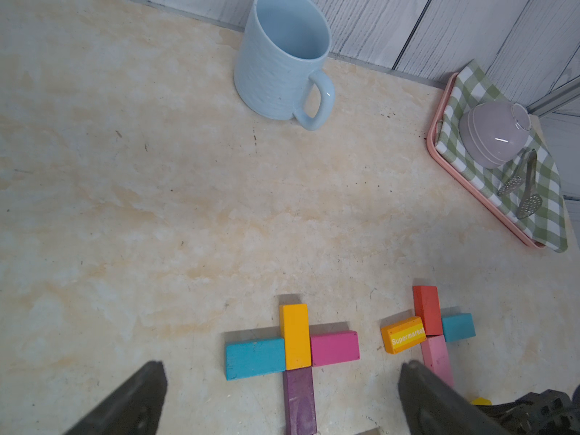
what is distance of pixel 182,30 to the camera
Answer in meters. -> 0.313
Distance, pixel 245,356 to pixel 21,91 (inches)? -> 12.8
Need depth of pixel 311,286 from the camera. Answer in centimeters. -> 29.0
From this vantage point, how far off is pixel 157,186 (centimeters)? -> 25.1
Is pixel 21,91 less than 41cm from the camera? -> Yes
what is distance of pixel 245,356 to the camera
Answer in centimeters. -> 22.9
